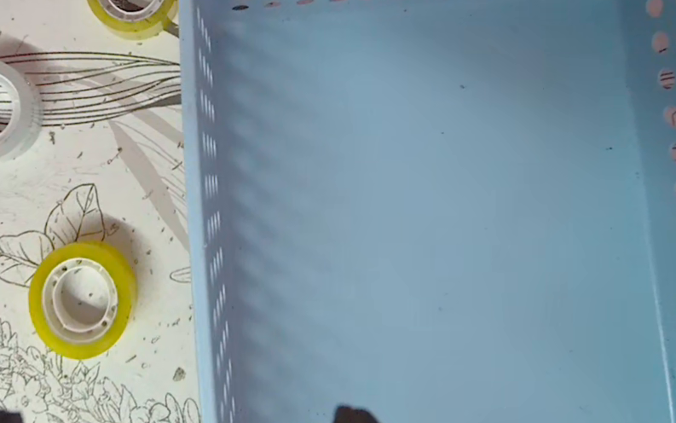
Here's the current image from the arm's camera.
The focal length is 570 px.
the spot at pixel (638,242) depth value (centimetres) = 31.1
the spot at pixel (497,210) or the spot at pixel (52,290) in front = spot at pixel (52,290)
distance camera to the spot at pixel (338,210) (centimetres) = 28.4
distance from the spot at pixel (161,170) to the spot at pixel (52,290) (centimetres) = 7.3
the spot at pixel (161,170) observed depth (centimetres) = 27.0
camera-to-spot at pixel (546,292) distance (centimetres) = 30.5
